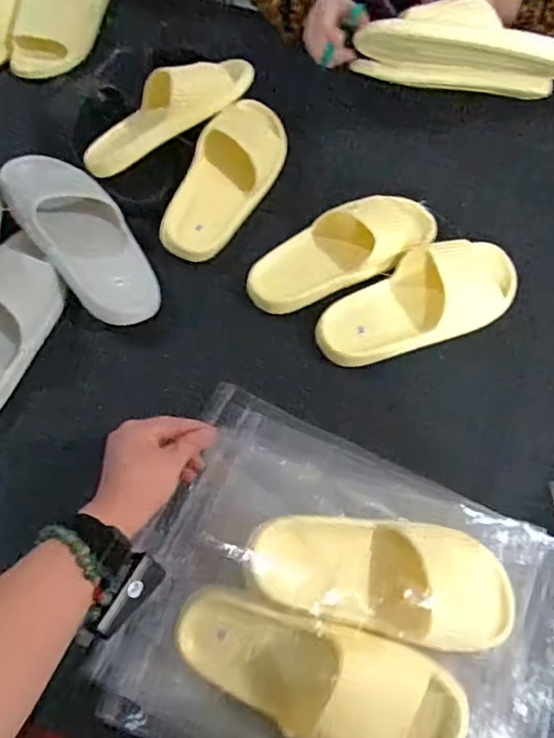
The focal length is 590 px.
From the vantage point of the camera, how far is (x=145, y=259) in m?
0.740

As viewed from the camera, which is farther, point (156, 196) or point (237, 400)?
point (156, 196)

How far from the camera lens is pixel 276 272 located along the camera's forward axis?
2.354 ft

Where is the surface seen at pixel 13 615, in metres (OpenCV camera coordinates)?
(-0.170, 0.159, 0.384)

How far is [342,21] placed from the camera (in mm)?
753

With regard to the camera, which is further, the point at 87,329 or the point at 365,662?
the point at 87,329

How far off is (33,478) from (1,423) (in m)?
0.072

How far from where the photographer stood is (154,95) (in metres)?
0.777

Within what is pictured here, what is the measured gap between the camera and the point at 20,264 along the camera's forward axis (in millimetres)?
695

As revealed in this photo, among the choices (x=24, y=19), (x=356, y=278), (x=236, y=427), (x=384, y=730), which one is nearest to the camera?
(x=384, y=730)

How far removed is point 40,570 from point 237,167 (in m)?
0.535

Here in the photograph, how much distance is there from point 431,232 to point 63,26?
0.643 meters

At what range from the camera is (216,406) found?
65.0cm

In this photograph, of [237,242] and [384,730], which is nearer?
[384,730]

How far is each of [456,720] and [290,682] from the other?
0.451 ft

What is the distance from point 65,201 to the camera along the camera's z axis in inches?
28.26

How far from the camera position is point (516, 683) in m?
0.535

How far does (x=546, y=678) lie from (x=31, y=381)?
615mm

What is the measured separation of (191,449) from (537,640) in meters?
0.367

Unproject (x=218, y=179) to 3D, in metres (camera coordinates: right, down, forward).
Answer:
(-0.075, -0.243, 0.762)

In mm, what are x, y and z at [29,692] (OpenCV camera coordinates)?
(-158, 207, 379)

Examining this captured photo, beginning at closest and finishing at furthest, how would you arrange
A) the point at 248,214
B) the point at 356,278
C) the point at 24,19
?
the point at 356,278
the point at 248,214
the point at 24,19

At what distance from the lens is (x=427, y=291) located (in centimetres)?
70.9
